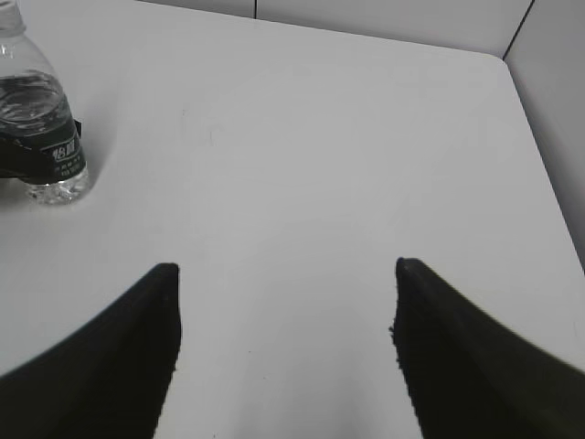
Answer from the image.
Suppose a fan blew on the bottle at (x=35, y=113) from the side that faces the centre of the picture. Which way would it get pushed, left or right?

left

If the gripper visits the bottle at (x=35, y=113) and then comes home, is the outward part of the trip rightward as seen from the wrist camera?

no

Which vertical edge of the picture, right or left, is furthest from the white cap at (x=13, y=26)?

right

